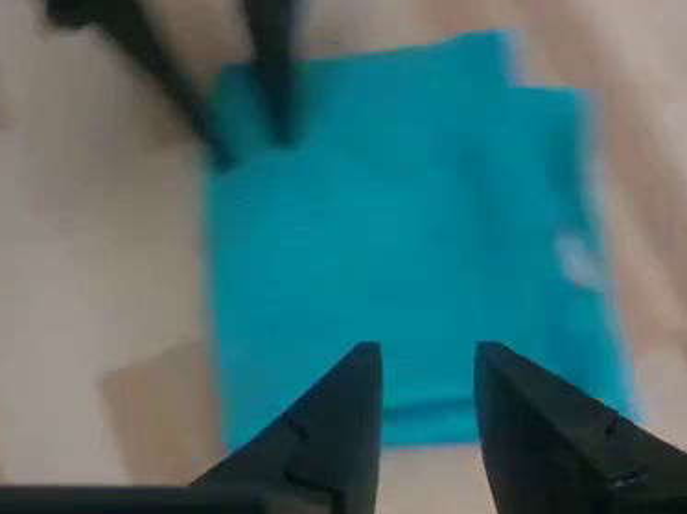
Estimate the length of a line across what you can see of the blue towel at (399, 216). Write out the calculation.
True size ≈ 16.2 cm
Opposite edges: (377, 53), (430, 442)
Size in the image = sqrt((430 - 377)^2 + (442 - 53)^2) = 393 px
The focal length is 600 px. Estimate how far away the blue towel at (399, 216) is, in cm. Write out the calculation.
Distance from the camera = focal length * true size / size in the image = 600 * 16.2 / 393 = 24.7 cm
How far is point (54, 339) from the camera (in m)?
0.205
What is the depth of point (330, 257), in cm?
23.1
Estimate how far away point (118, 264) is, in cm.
21.7
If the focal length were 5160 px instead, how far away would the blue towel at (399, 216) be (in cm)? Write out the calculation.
Distance from the camera = focal length * true size / size in the image = 5160 * 16.2 / 393 = 212.7 cm
